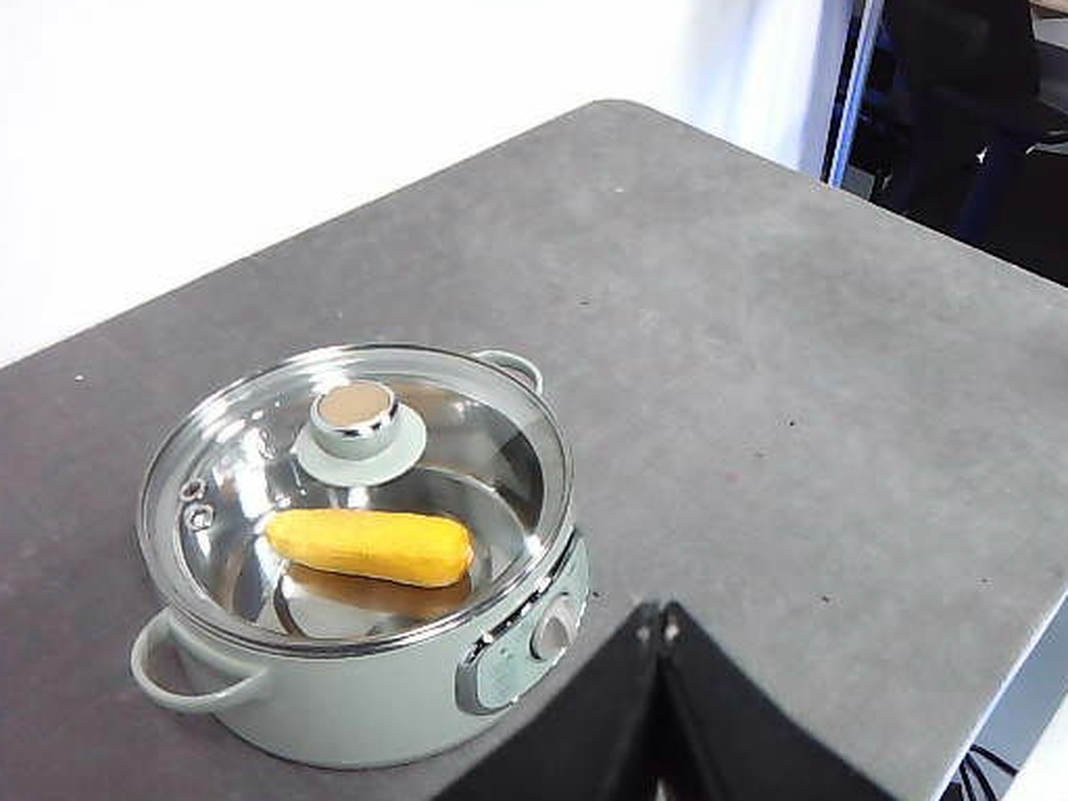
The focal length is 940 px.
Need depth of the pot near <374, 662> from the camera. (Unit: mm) 475
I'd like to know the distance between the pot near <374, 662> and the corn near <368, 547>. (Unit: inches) 5.2
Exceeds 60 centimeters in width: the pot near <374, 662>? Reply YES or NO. NO
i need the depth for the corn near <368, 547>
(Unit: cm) 59.3
